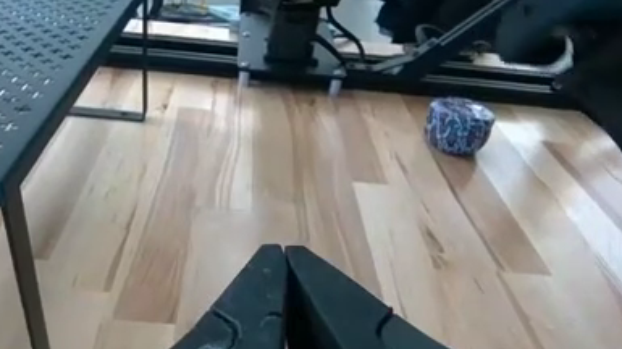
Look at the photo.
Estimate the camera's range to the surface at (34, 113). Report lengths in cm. I'd say 21.5 cm.
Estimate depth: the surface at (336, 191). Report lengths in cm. 45.1 cm.
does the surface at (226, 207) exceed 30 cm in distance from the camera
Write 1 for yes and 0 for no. 1
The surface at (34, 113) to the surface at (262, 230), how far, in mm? Just about 205 mm.
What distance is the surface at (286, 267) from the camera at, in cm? About 9.3 cm from the camera.
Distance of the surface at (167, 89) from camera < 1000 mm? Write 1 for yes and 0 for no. 1
